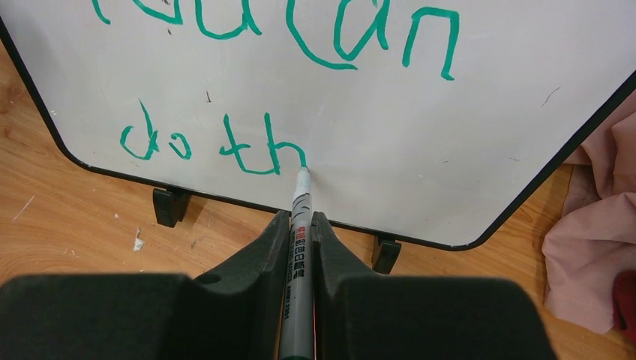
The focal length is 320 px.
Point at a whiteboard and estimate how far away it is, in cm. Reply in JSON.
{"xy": [424, 97], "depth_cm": 15.2}
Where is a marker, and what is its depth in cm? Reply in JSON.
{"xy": [295, 316], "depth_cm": 8.8}
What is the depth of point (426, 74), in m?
0.145
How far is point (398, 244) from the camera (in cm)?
21.7
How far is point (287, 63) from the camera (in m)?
0.153
